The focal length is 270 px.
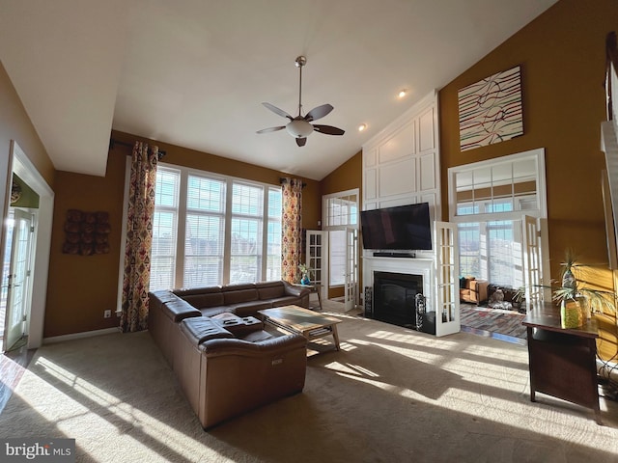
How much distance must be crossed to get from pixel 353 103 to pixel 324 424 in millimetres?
4864

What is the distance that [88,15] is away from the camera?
67.4 inches

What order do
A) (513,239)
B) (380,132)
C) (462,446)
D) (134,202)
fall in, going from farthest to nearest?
(513,239)
(380,132)
(134,202)
(462,446)

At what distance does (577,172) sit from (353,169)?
159 inches

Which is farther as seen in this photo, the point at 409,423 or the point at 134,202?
the point at 134,202

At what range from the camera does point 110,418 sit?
227cm

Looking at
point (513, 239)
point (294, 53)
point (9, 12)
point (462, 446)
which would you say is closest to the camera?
point (9, 12)

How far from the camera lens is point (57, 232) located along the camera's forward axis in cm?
405

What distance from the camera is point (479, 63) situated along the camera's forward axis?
4.71 metres

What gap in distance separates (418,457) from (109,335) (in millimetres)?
4591

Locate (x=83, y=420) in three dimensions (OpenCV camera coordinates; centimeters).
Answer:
(-188, 157, 224)

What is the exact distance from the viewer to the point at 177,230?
509 centimetres

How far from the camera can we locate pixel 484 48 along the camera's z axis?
14.7 ft

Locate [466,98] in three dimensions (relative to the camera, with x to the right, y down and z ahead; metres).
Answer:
(2.83, -2.38, 4.81)

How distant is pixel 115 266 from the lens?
14.7 feet

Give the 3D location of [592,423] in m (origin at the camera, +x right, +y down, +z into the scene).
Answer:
(2.37, 1.61, 2.24)

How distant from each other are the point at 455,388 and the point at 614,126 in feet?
8.54

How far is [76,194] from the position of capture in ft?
13.8

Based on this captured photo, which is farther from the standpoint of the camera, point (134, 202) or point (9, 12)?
point (134, 202)

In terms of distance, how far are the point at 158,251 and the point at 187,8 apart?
370cm

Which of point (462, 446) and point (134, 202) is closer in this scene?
point (462, 446)

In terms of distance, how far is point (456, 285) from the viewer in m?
4.75

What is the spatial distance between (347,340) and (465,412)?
6.48ft
